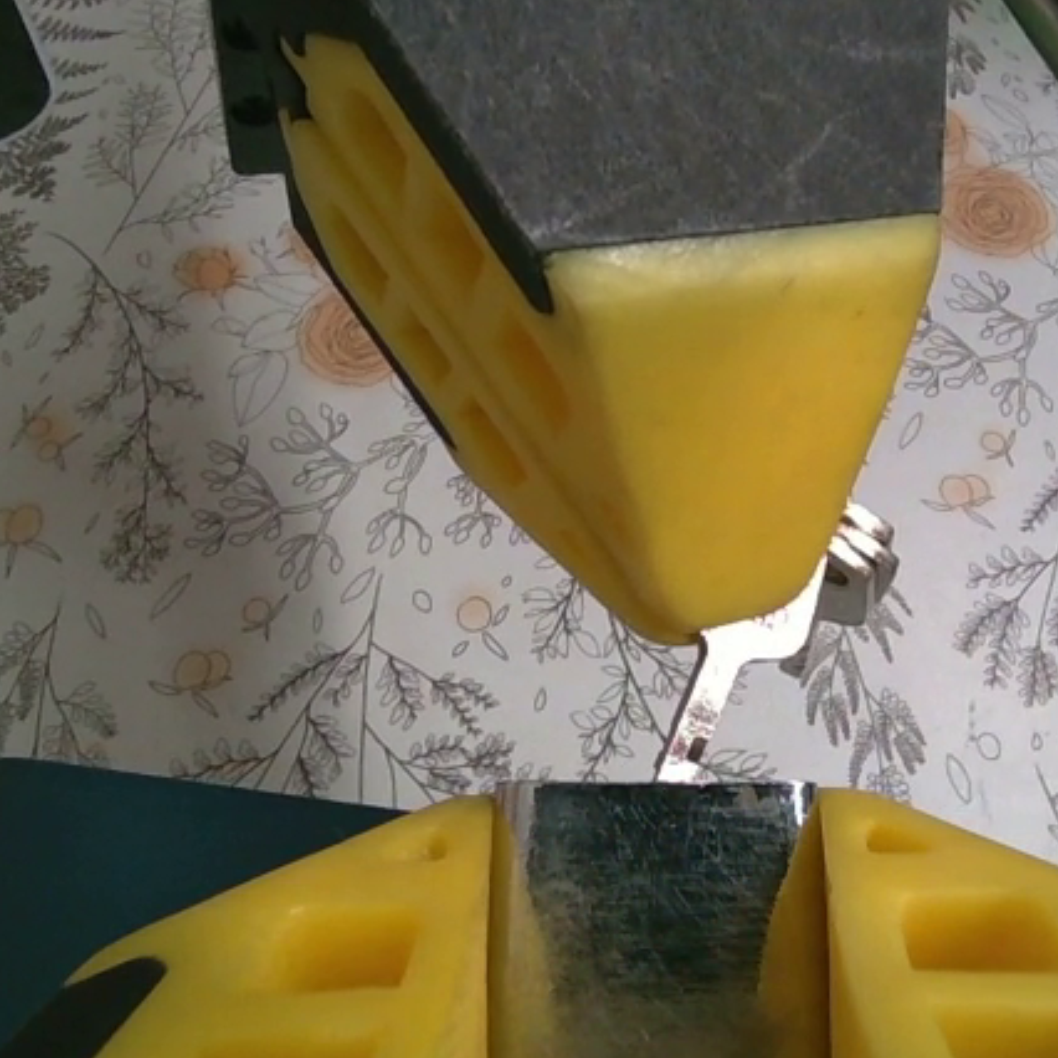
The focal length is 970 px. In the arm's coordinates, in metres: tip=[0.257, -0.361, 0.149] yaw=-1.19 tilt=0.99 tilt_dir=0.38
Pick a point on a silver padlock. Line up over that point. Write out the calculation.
Silver padlock: at (855, 567)
Going straight down, the gripper lands at: (655, 842)
Gap right in the image ~ 0.022 m
Gap up in the image ~ 0.025 m
Image right, in the arm's axes = (cos(yaw), sin(yaw)) = (cos(-1.19), sin(-1.19)) = (0.372, -0.928)
Image up, in the arm's axes = (-sin(yaw), cos(yaw)) = (0.928, 0.372)
Move = gap right * image right + gap up * image up = 0.022 * (0.372, -0.928) + 0.025 * (0.928, 0.372) = (0.031, -0.011) m
Target = tip + move = (0.257, -0.361) + (0.031, -0.011) = (0.288, -0.372) m
Length of the move = sqrt(0.031**2 + (-0.011)**2) = 0.033 m
Already lined up (within 0.02 m)? 0.033 >= 0.02, so no
